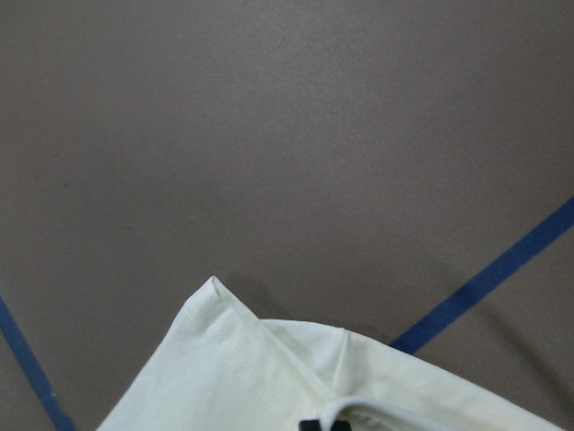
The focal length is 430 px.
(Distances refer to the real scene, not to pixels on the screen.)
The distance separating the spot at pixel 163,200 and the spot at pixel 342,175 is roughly 0.100 metres.
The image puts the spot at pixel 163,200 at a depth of 0.239 metres.
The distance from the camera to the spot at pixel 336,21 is 0.238 metres.
